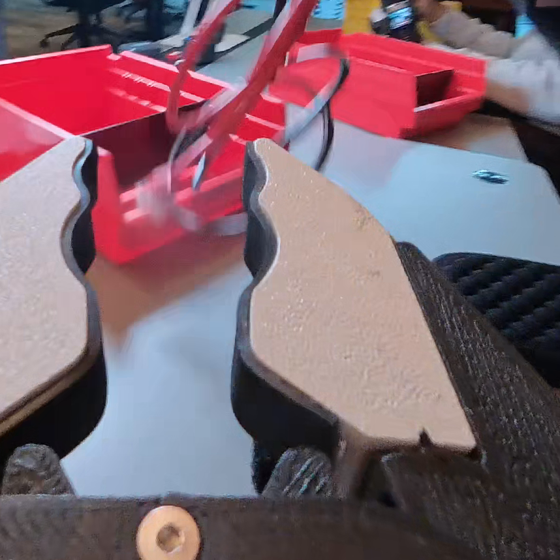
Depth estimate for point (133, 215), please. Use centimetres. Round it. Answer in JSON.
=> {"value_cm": 38}
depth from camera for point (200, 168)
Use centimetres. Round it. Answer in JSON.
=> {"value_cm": 32}
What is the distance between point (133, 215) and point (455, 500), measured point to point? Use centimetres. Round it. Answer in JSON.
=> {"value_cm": 34}
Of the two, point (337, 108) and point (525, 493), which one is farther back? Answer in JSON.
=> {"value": "point (337, 108)"}
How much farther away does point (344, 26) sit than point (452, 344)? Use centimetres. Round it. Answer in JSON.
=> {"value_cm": 126}
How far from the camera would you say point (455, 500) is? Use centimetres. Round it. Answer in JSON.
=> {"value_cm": 7}
